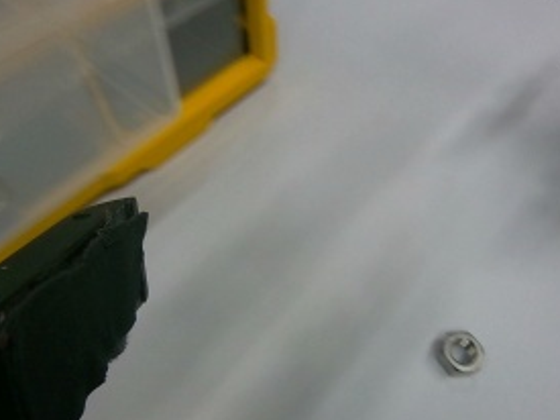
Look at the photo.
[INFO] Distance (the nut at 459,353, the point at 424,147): 14.7 centimetres
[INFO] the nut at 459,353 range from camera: 23.6 centimetres
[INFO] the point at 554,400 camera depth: 22.6 centimetres
